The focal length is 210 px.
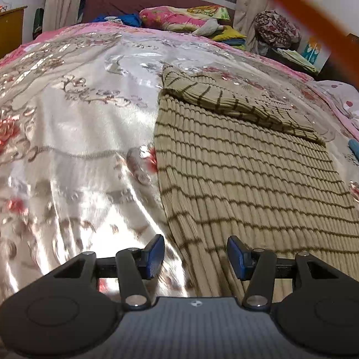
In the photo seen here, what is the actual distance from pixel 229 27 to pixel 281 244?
210.4 centimetres

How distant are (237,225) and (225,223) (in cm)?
1.2

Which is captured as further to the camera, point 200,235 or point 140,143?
point 140,143

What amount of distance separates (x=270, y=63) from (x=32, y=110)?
52.52 inches

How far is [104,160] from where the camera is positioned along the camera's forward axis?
20.7cm

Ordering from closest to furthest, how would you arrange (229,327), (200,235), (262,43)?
(229,327), (200,235), (262,43)

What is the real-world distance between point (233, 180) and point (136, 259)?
0.162m

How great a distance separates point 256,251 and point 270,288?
0.119 feet

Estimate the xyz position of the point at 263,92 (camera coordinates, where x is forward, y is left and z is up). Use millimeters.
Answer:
(472, -214, 231)

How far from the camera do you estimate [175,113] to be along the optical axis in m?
0.278

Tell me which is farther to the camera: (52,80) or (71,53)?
(71,53)

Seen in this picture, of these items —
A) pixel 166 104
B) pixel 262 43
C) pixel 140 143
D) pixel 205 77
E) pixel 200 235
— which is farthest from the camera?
pixel 262 43

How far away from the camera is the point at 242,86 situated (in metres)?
0.473

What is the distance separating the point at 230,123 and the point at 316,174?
17.0 cm

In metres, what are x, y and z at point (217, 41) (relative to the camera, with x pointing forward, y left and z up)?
(1.523, -0.317, 1.251)

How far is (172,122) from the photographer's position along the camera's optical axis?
26.6 centimetres

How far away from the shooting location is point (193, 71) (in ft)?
1.637

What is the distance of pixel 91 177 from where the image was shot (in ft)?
0.631

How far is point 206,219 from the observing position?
0.610ft

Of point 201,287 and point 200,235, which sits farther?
point 200,235

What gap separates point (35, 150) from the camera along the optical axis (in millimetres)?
198

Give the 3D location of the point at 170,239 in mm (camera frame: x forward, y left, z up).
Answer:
(167, 7, -50)

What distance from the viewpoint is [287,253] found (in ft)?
0.586
